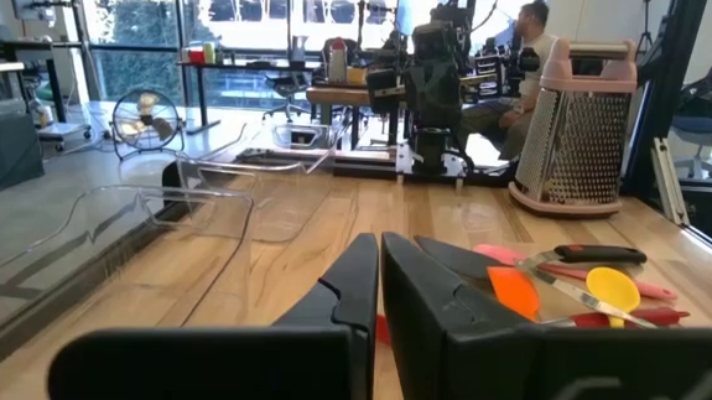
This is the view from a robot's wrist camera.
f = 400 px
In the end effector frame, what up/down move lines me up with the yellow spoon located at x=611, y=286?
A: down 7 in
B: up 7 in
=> A
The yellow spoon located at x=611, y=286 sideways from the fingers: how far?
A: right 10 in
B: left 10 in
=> A
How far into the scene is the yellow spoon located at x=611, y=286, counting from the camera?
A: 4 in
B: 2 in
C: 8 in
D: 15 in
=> D
